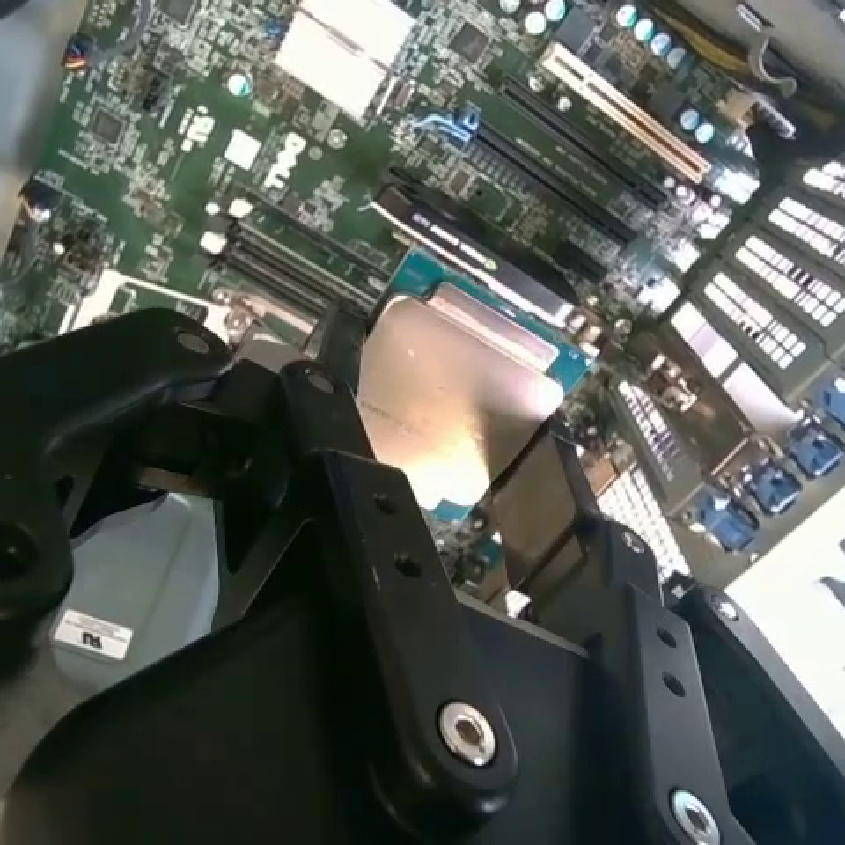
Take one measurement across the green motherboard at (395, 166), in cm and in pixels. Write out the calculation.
Physical size ~ 27.8 cm
Edges: (38, 173), (663, 161)
Apparent size = sqrt((663 - 38)**2 + (173 - 161)**2) = 625 px
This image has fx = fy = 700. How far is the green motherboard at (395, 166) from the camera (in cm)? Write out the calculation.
Distance = focal length * physical size / apparent size = 700 * 27.8 / 625 = 31.1 cm
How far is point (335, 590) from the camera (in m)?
0.077
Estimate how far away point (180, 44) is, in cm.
28.4
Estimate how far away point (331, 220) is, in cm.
32.2
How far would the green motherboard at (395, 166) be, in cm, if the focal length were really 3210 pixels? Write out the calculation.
Distance = focal length * physical size / apparent size = 3210 * 27.8 / 625 = 142.8 cm
